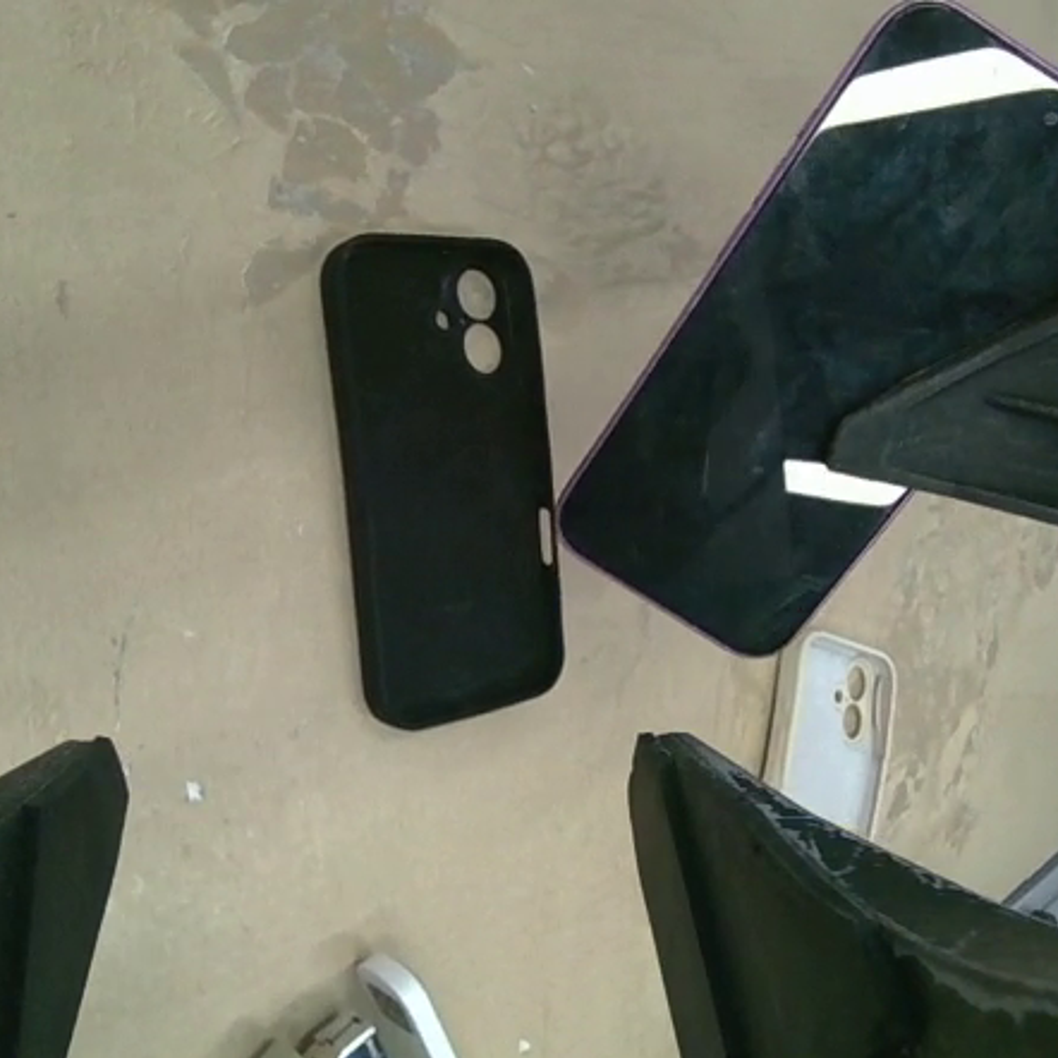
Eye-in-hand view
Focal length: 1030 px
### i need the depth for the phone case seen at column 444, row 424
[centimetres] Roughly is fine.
33 cm

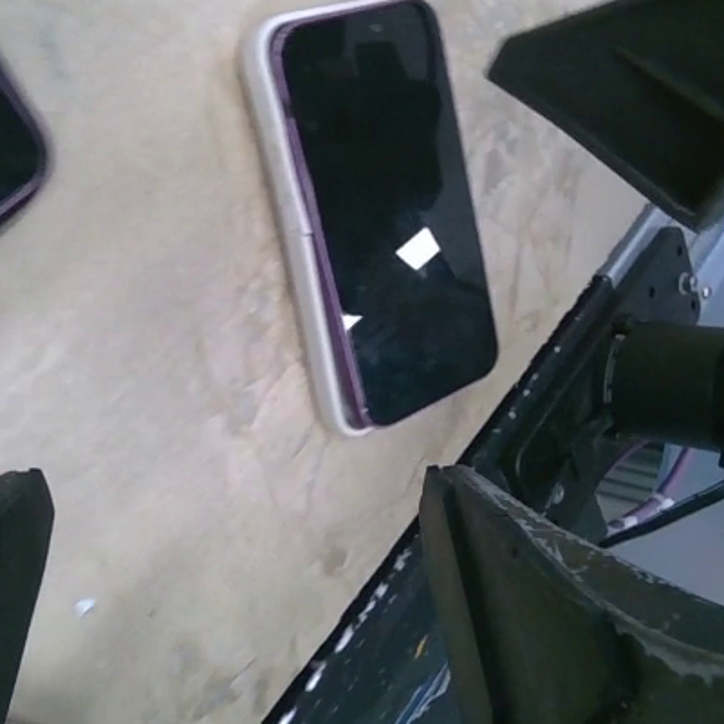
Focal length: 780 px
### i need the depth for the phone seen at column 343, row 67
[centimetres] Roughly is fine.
26 cm

